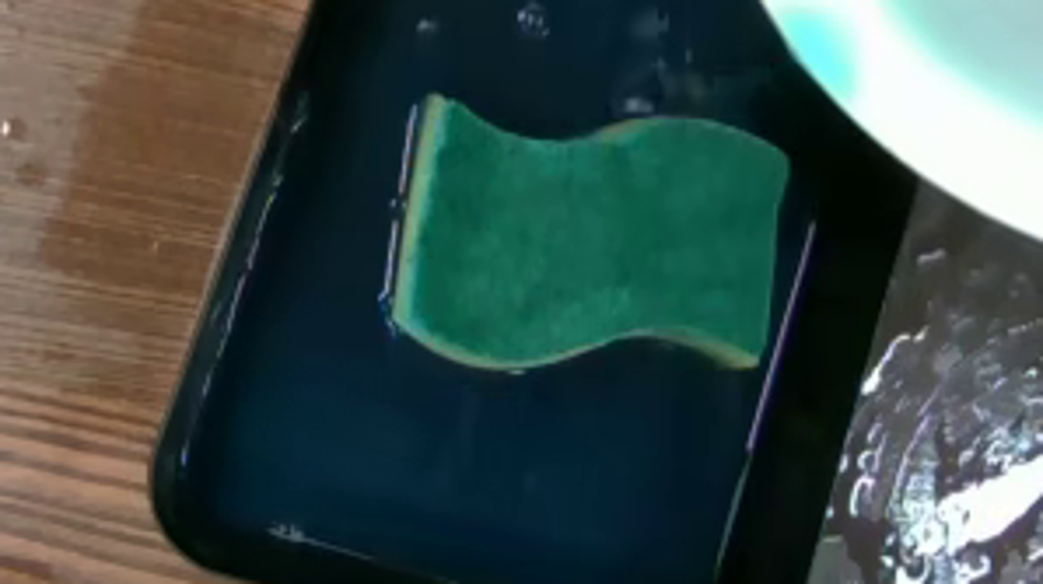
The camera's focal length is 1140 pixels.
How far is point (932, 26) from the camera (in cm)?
24.3
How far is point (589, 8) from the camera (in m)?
0.353
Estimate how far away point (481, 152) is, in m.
0.333
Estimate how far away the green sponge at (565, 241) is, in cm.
34.5
